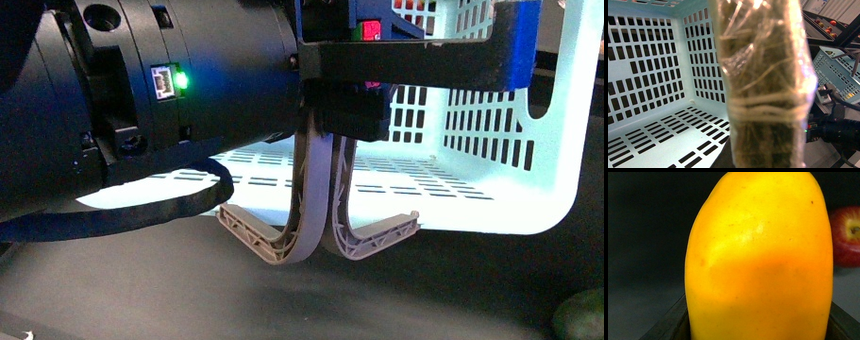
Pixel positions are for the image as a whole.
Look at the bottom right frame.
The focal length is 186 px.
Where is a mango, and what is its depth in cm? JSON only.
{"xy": [760, 252], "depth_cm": 5.9}
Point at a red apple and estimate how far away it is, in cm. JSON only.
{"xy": [855, 236], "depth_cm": 18.9}
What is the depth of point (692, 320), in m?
0.07
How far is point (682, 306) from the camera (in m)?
0.08
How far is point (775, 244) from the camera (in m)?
0.06
